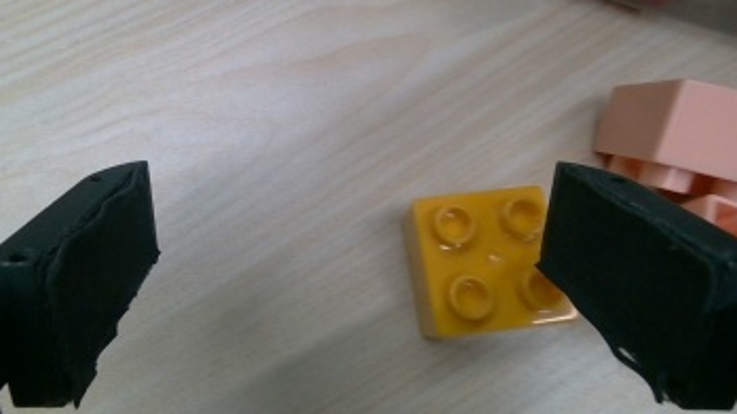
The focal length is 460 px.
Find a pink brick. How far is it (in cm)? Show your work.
Location: (678, 125)
Edge pixels: (672, 189), (693, 81)
Apparent span = √((693 - 672)² + (189 - 81)²) = 110 px
Real span ≈ 2.5 cm
Distance from the camera = focal length × real span / apparent span = 460 × 2.5 / 110 = 10.5 cm
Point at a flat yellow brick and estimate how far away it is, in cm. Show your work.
Location: (480, 258)
Edge pixels: (478, 191), (499, 331)
Apparent span = √((499 - 478)² + (331 - 191)²) = 142 px
Real span ≈ 3.3 cm
Distance from the camera = focal length × real span / apparent span = 460 × 3.3 / 142 = 10.7 cm
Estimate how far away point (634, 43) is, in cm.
14.5
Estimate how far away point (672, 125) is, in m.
0.102
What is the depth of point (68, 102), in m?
0.145
